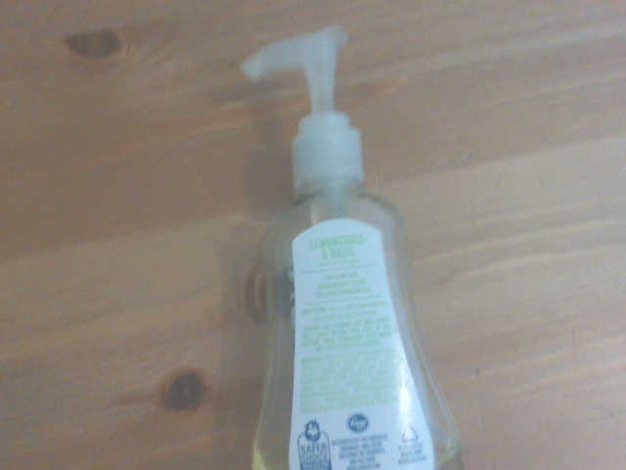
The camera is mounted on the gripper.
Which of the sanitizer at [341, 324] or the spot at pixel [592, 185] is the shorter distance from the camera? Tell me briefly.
The sanitizer at [341, 324] is nearer the lens.
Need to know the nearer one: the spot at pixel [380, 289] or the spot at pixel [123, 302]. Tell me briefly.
Going with the spot at pixel [380, 289].
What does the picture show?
A clear pump bottle with a white label and green text is seen against a brown wooden surface with dark knots.
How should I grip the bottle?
Around its body, without pressing the pump.
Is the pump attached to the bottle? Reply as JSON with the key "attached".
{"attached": true}
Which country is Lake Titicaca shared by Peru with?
Peru shares Lake Titicaca with Bolivia.
